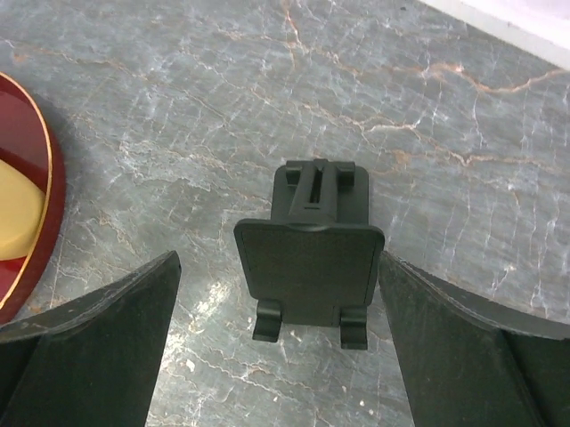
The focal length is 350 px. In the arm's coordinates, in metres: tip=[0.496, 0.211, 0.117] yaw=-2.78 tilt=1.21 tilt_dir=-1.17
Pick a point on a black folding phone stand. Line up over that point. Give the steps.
Black folding phone stand: at (309, 258)
Spot straight below the gripper: (286, 274)
Error right in the picture ≈ 0.012 m
Error up in the picture ≈ 0.006 m
Picture right, in the arm's axes = (cos(yaw), sin(yaw)) = (cos(-2.78), sin(-2.78)) = (-0.935, -0.354)
Picture up, in the arm's axes = (-sin(yaw), cos(yaw)) = (0.354, -0.935)
Move = error right × picture right + error up × picture up = 0.012 × (-0.935, -0.354) + 0.006 × (0.354, -0.935) = (-0.009, -0.010) m
Target = tip + move = (0.496, 0.211) + (-0.009, -0.010) = (0.487, 0.201) m
Length of the move = √((-0.009)² + (-0.010)²) = 0.013 m
Lined up to begin with (within 0.02 m)? 0.013 < 0.02, so yes
